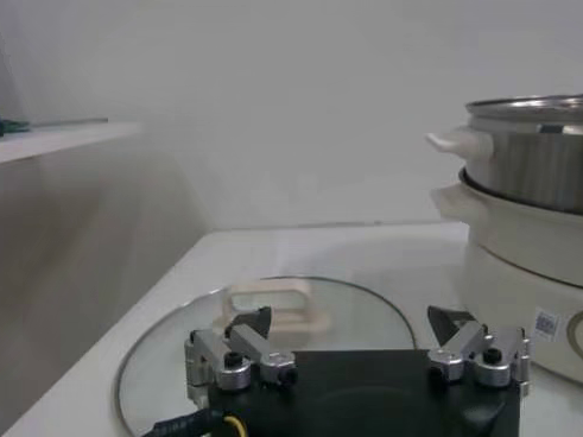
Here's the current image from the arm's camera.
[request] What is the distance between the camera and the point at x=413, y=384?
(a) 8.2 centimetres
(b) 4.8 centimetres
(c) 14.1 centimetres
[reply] (c)
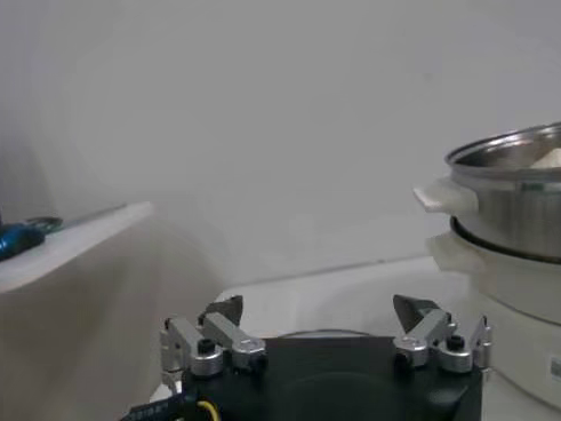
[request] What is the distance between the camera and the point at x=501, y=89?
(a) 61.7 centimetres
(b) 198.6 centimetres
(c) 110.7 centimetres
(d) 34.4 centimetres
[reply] (a)
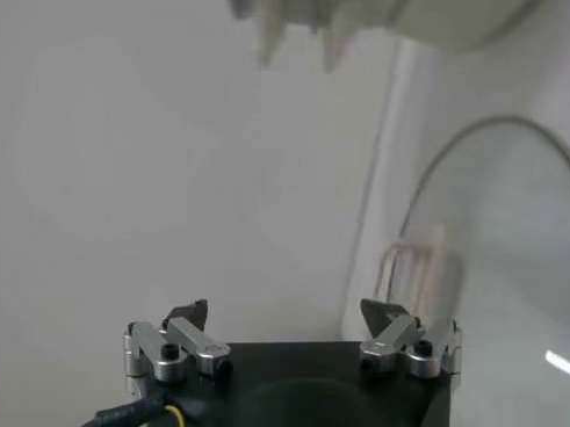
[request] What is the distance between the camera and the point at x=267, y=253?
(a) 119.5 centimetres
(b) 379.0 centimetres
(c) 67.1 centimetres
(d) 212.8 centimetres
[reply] (c)
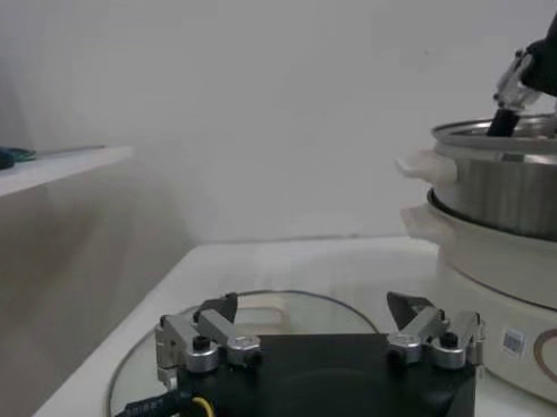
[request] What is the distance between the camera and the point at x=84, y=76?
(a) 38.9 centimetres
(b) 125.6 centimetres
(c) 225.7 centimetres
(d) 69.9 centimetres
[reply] (d)
